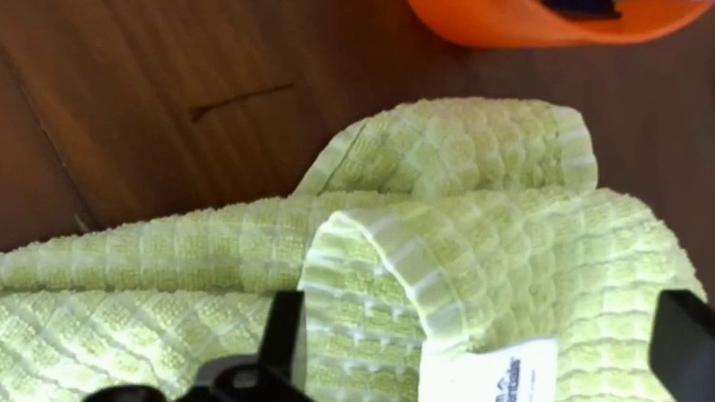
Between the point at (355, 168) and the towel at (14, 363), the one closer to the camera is the towel at (14, 363).
